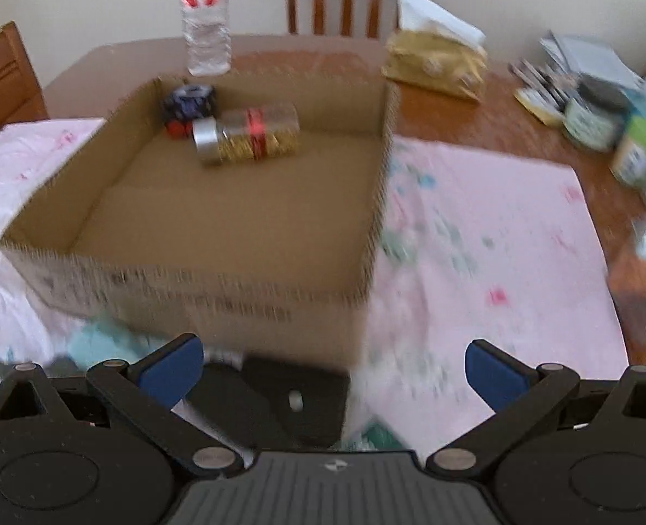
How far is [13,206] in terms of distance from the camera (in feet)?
1.106

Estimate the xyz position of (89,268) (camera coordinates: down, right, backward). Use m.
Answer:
(0.005, -0.132, -0.204)

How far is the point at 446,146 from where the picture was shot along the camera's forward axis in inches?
15.53

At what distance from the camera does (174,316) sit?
0.225 metres

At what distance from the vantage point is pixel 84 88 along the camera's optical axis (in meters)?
0.513

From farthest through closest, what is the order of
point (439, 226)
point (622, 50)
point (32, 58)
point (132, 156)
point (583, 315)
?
point (32, 58)
point (622, 50)
point (132, 156)
point (439, 226)
point (583, 315)

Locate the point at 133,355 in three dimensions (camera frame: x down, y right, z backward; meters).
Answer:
(0.059, -0.119, -0.233)

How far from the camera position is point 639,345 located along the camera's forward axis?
243mm

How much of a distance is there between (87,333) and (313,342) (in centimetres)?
15.4

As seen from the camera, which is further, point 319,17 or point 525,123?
point 319,17

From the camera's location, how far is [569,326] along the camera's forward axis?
261 mm

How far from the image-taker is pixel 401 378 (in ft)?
0.800

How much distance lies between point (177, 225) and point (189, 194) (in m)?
0.036

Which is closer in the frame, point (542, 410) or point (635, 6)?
point (542, 410)

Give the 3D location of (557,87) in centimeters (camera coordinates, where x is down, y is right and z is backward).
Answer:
(-25.2, 34.0, -48.1)

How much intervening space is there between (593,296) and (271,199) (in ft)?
0.906

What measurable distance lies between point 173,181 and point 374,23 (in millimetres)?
1001

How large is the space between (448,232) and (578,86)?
0.276 meters

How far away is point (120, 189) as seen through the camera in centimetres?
33.0

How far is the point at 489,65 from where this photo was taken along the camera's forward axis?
0.544m

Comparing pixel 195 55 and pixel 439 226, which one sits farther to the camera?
pixel 195 55

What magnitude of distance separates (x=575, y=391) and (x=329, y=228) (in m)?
0.238

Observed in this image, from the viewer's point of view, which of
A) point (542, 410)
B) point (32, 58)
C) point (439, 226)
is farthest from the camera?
point (32, 58)
